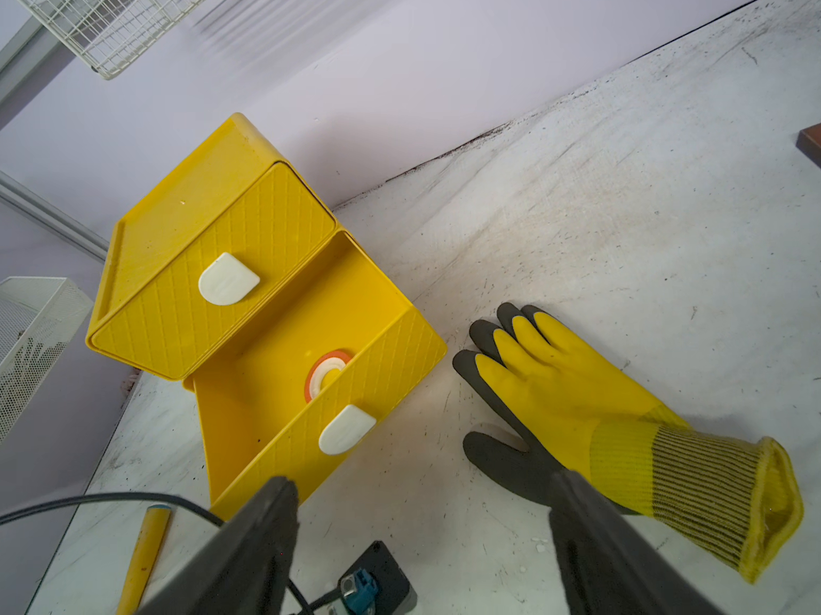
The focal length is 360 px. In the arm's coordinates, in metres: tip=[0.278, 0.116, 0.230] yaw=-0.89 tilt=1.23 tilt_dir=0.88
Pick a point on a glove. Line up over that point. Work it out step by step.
Glove: at (715, 487)
Spot straight below the gripper: (575, 570)
Gap right in the picture ≈ 0.088 m
Gap up in the picture ≈ 0.028 m
Picture right, in the arm's axes = (cos(yaw), sin(yaw)) = (cos(-0.89), sin(-0.89)) = (0.629, -0.777)
Picture up, in the arm's axes = (-sin(yaw), cos(yaw)) = (0.777, 0.629)
Move = gap right × picture right + gap up × picture up = 0.088 × (0.629, -0.777) + 0.028 × (0.777, 0.629) = (0.077, -0.051) m
New position = tip + move = (0.278, 0.116) + (0.077, -0.051) = (0.355, 0.065) m
Distance to move = √(0.077² + (-0.051)²) = 0.092 m
Already lined up (within 0.02 m)? 0.092 ≥ 0.02, so no
